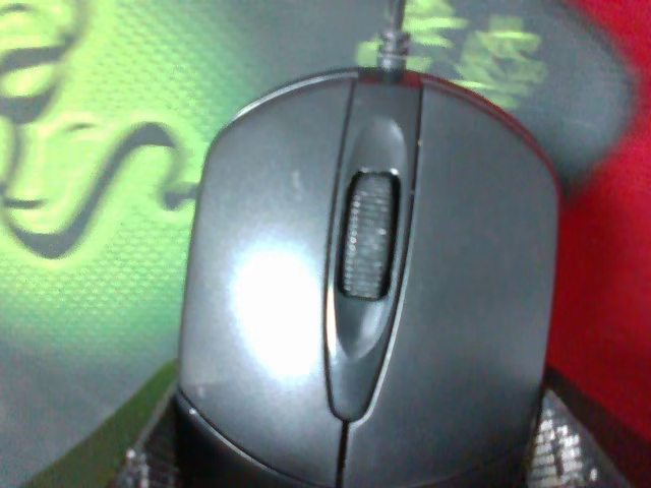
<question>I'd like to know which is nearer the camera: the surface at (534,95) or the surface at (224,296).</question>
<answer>the surface at (224,296)</answer>
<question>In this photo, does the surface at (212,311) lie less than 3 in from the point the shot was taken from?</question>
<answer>no</answer>
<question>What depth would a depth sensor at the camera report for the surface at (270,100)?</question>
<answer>around 4.0 in</answer>
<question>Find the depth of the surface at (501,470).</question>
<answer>around 3.7 in</answer>
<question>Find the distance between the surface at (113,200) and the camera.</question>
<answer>around 7.9 in</answer>
